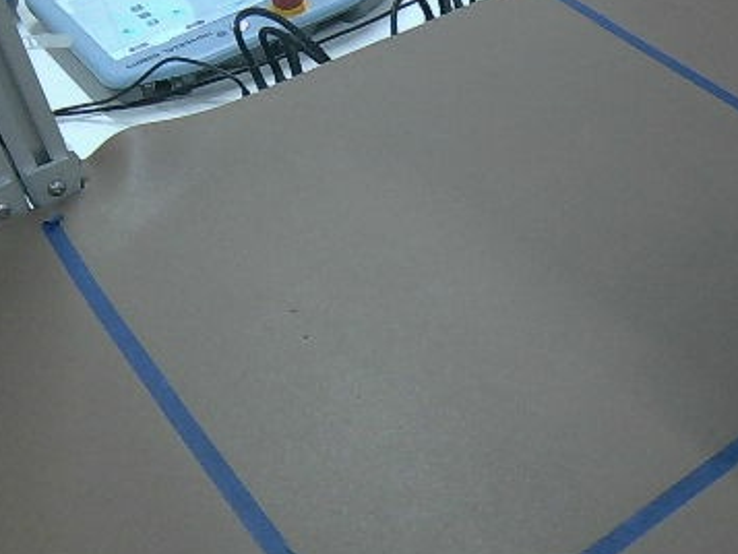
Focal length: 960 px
Say the depth of pixel (236, 503).
1: 43.3cm
2: 133.5cm
3: 76.1cm
4: 24.7cm
Answer:
1
What depth does the camera see pixel (356, 379) at?
1: 47.8cm
2: 159.2cm
3: 87.2cm
Answer:
1
Please report how much more distance separates the camera from pixel (71, 207) than from pixel (81, 443).
1: 48.0cm
2: 12.7cm
3: 24.6cm
Answer:
2
How far does pixel (102, 218) lie from the point of view of this shot?
1: 58.7cm
2: 31.3cm
Answer:
1
Report the depth value at pixel (625, 189).
1: 12.5cm
2: 118.5cm
3: 56.0cm
4: 26.4cm
Answer:
3
